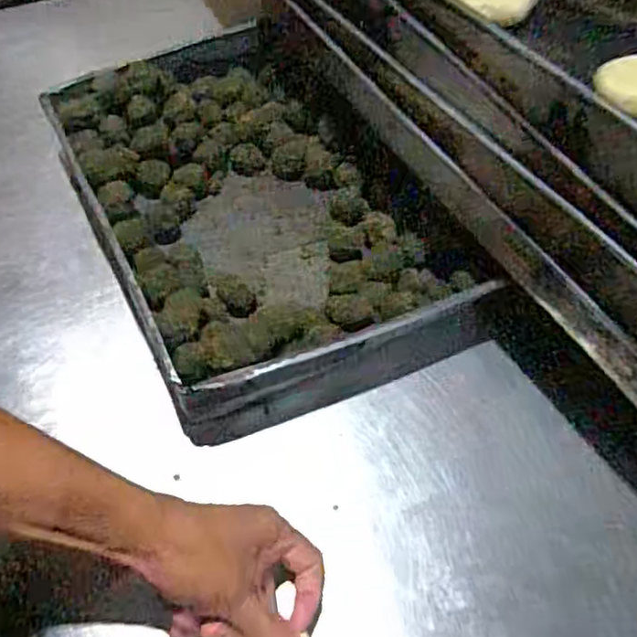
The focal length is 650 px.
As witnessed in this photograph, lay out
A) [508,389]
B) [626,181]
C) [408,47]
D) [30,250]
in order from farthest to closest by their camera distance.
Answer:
[30,250] → [508,389] → [408,47] → [626,181]

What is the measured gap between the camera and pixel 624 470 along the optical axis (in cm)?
49.8

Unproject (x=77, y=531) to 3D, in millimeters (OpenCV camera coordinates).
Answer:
(-130, 114, 351)

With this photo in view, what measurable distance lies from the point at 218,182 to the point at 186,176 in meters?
0.031

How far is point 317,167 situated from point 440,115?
0.188m

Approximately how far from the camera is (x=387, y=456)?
1.635ft

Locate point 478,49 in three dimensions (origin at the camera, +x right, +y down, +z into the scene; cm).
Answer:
(10.3, -17.4, 41.8)

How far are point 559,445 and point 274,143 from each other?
1.251ft

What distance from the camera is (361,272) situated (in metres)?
0.564

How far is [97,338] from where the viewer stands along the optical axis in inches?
21.60

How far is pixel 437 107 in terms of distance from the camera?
467 mm

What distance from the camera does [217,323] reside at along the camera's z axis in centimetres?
50.2

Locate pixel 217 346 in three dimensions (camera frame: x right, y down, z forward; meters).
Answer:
(-0.075, 0.021, 0.480)

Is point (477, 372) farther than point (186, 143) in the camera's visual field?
No

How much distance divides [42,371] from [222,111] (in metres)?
0.306

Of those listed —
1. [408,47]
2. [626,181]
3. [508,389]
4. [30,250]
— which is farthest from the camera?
[30,250]

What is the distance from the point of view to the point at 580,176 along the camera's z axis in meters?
0.391

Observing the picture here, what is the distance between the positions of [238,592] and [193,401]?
15.0 centimetres

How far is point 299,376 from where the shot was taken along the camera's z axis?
0.502m

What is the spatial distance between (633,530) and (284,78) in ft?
1.682

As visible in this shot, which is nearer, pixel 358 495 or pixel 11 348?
pixel 358 495

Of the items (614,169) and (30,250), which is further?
(30,250)

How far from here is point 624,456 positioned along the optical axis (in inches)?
19.65
